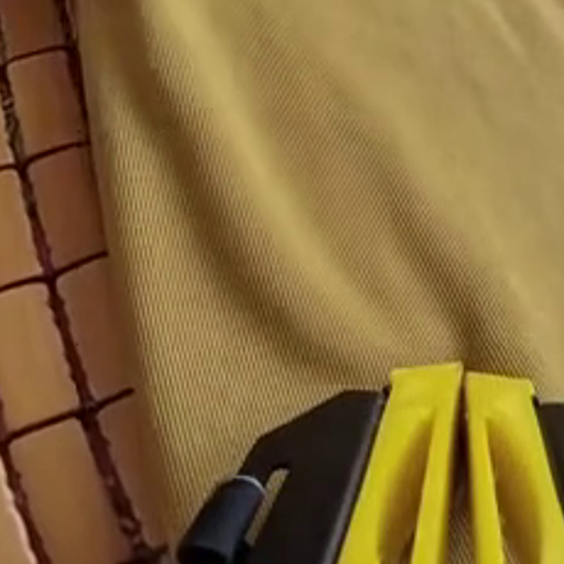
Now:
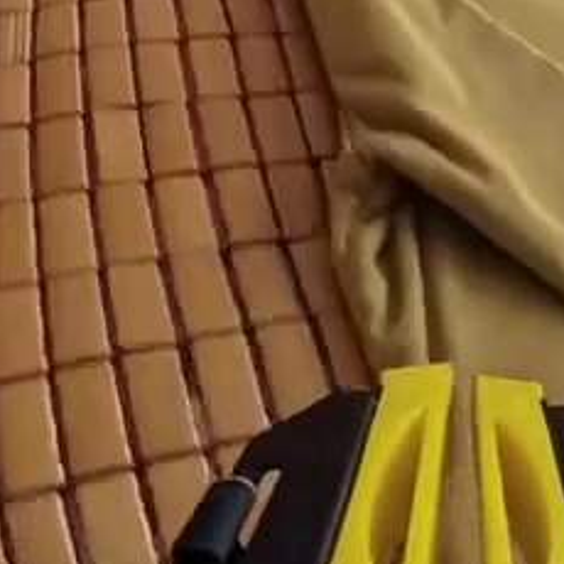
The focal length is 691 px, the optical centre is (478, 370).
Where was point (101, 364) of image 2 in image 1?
out of view
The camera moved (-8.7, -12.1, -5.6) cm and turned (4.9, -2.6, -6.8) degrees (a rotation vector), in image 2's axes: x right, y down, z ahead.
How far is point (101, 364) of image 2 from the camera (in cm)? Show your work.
In image 1: out of view, so can't triangulate
Depth ≈ 23.5 cm
